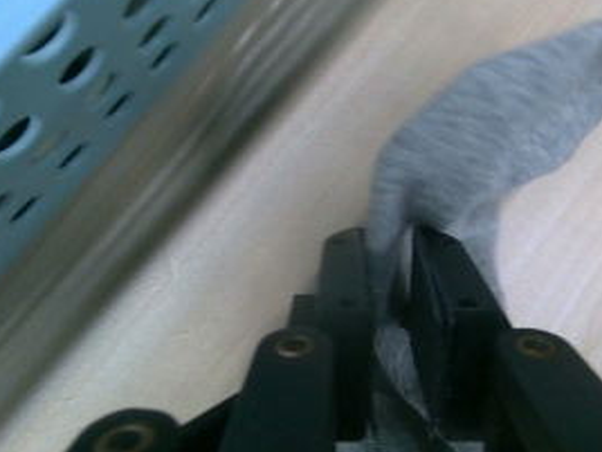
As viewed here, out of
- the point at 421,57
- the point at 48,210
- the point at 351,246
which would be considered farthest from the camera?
the point at 421,57

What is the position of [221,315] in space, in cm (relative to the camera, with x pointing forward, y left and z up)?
(14.0, 2.2, -2.6)

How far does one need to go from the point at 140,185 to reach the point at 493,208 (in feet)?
0.341

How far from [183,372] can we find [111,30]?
3.60 inches

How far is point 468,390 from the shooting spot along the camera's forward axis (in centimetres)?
7.8

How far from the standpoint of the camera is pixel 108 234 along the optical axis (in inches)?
5.35

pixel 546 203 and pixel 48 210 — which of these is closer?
pixel 48 210

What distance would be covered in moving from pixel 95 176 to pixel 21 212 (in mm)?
26

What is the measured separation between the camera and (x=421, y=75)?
0.148 m

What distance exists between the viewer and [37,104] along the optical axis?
8.0cm

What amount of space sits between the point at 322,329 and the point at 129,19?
6.1 centimetres

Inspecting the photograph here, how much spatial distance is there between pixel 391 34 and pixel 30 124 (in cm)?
10.3

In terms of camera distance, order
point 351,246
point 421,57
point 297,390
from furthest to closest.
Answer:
point 421,57, point 351,246, point 297,390

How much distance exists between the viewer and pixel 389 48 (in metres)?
0.146

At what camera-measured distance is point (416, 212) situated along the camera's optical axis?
0.391ft

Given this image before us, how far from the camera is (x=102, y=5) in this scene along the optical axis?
0.075 meters

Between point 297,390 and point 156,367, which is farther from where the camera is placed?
point 156,367

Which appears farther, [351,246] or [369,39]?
[369,39]

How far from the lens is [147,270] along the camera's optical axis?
0.450 ft

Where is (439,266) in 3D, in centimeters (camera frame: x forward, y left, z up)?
(9.0, -2.6, -0.8)

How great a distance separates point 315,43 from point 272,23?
0.013 m

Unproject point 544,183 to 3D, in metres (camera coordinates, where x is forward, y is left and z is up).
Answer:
(0.154, -0.080, 0.014)

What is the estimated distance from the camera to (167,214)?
13.8cm
